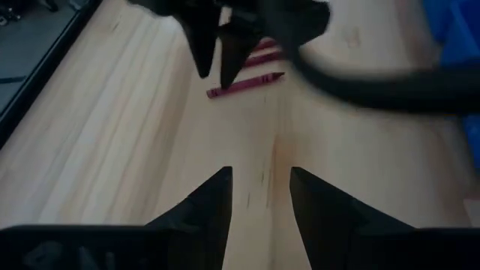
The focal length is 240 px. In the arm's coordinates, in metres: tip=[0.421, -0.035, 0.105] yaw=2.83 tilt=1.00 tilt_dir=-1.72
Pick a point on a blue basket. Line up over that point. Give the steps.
Blue basket: pixel (440, 25)
Where the gripper would land: (285, 236)
Gap right in the picture ≈ 0.168 m
Gap up in the picture ≈ 0.175 m
Picture right, in the arm's axes = (cos(yaw), sin(yaw)) = (cos(2.83), sin(2.83)) = (-0.952, 0.307)
Picture up, in the arm's axes = (-sin(yaw), cos(yaw)) = (-0.307, -0.952)
Move = gap right × picture right + gap up × picture up = 0.168 × (-0.952, 0.307) + 0.175 × (-0.307, -0.952) = (-0.214, -0.115) m
Goal = tip + move = (0.421, -0.035) + (-0.214, -0.115) = (0.207, -0.150) m
Distance to move = √((-0.214)² + (-0.115)²) = 0.243 m
Lined up already (within 0.02 m)? 0.243 ≥ 0.02, so no
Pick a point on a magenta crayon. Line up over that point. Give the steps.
Magenta crayon: pixel (268, 78)
Where the gripper would land: (285, 236)
Gap right in the picture ≈ -0.001 m
Gap up in the picture ≈ 0.171 m
Picture right, in the arm's axes = (cos(yaw), sin(yaw)) = (cos(2.83), sin(2.83)) = (-0.952, 0.307)
Picture up, in the arm's axes = (-sin(yaw), cos(yaw)) = (-0.307, -0.952)
Move = gap right × picture right + gap up × picture up = -0.001 × (-0.952, 0.307) + 0.171 × (-0.307, -0.952) = (-0.052, -0.163) m
Goal = tip + move = (0.421, -0.035) + (-0.052, -0.163) = (0.369, -0.198) m
Distance to move = √((-0.052)² + (-0.163)²) = 0.171 m
Lined up already (within 0.02 m)? 0.171 ≥ 0.02, so no
